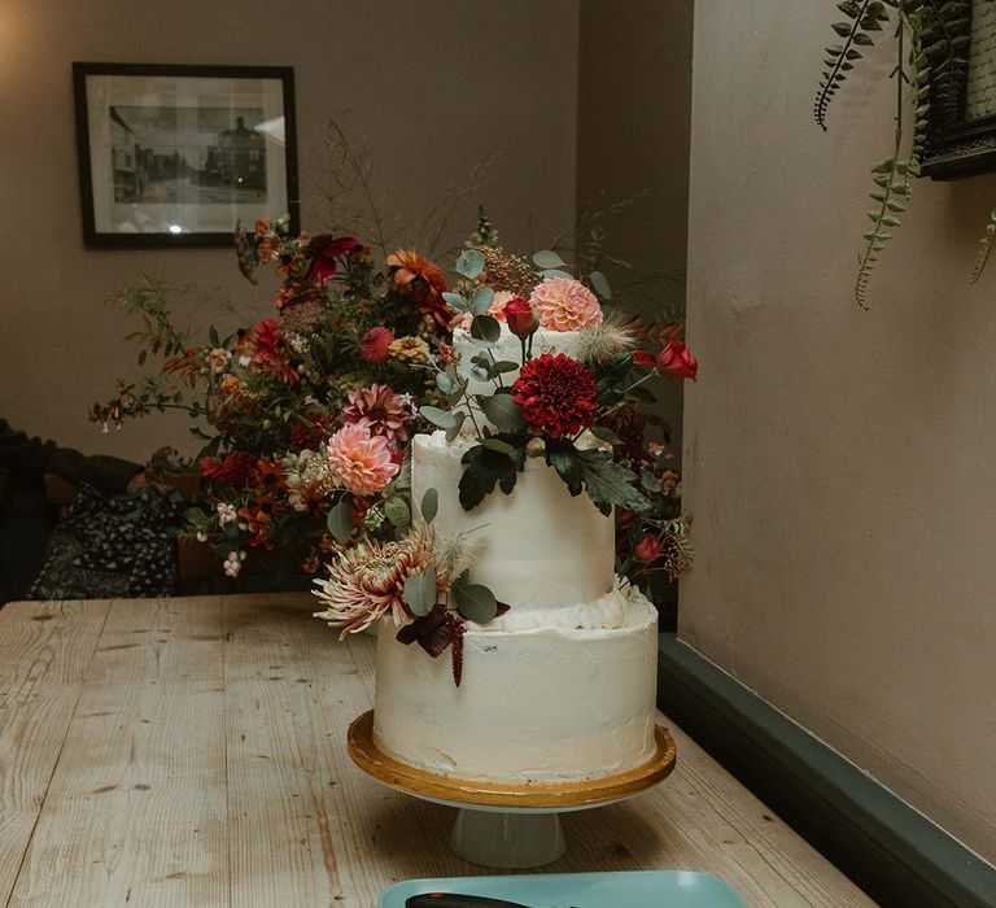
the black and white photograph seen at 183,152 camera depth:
14.3 ft
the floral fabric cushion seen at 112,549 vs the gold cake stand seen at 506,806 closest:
the gold cake stand
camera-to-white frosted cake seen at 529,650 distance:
5.2 ft
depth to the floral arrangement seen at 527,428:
5.1 ft
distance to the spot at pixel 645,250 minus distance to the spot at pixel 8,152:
-2.0 ft
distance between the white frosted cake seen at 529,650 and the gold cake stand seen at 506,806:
0.4 ft
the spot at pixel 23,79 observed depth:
14.2 ft
